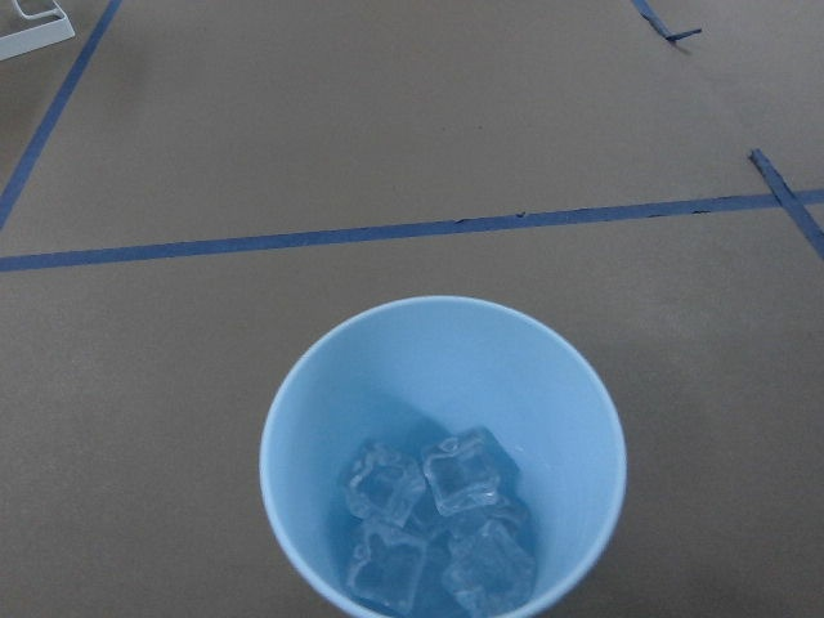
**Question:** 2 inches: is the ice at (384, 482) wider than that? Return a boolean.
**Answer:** False

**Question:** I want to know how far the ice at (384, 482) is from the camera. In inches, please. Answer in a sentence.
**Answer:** From the viewpoint of this photo, the ice at (384, 482) is 6.9 inches away.

